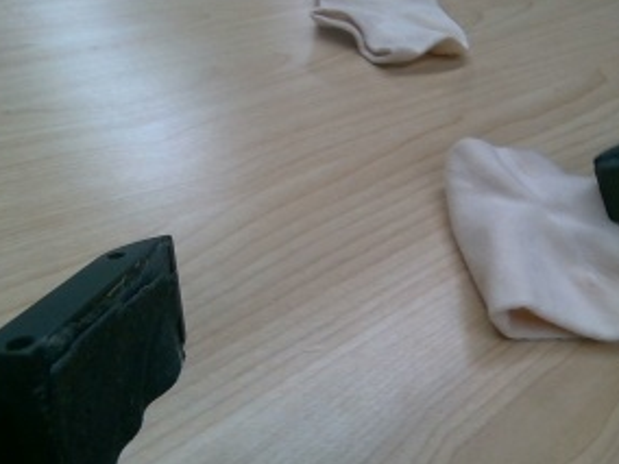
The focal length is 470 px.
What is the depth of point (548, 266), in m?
0.165
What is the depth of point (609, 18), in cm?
38.4
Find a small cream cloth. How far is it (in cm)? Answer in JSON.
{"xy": [393, 18], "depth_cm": 29.5}
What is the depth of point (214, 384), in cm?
13.4
